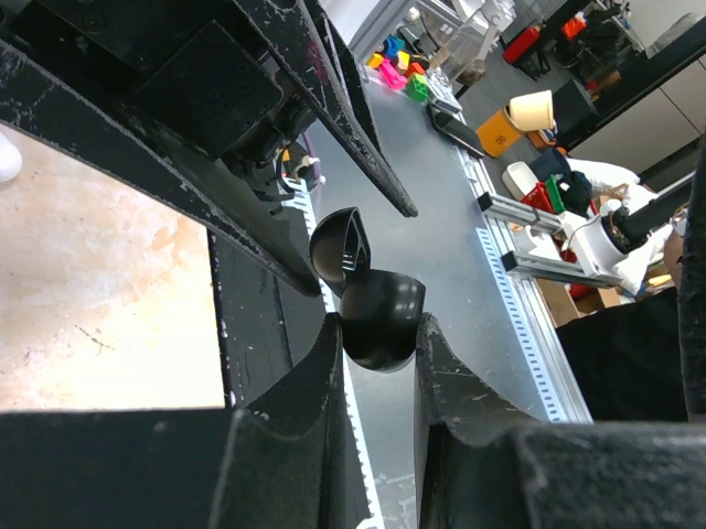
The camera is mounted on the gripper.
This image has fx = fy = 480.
Query: From the camera, how far is point (150, 341) in cm? A rough figure will do.
Result: 39 centimeters
Query: Compute the depth of point (600, 129) in camera coordinates. (Unit: cm) A rough figure will do.
Result: 418 centimeters
Query: Compared to point (91, 95), how much farther from the lens is point (18, 391) in cm? A rough figure will do.
Result: 19 centimeters
Query: Of point (578, 223) and point (237, 43), which sits deeper in the scene?
Result: Point (578, 223)
Query: depth from camera for point (681, 110)
(Unit: cm) A rough figure will do.
Result: 397 centimeters
Query: Work out how far point (600, 129) is from point (91, 95). (Unit: cm) A rough figure will do.
Result: 481 centimeters
